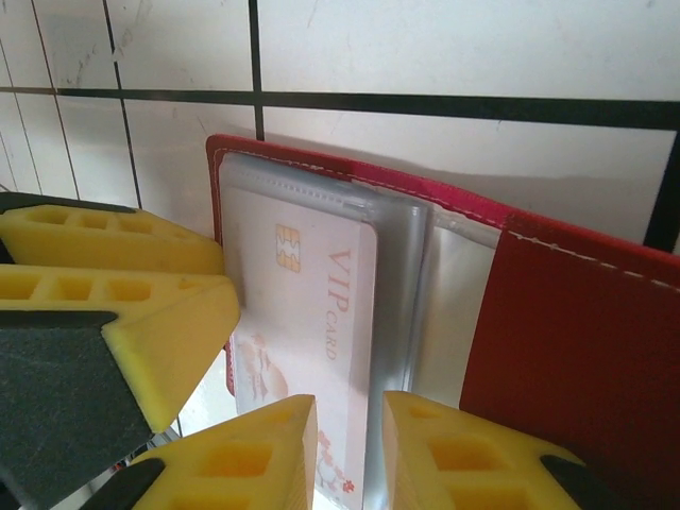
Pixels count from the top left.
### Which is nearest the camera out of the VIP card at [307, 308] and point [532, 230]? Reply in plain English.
The closer one is point [532, 230].

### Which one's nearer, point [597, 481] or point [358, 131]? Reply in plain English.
Point [597, 481] is nearer the lens.

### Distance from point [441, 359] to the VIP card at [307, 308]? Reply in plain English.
About 1.4 inches.

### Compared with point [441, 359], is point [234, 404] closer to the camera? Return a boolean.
False

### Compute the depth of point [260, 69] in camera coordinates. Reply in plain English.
It's about 4.5 inches away.

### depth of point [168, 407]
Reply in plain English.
4.1 inches, roughly.

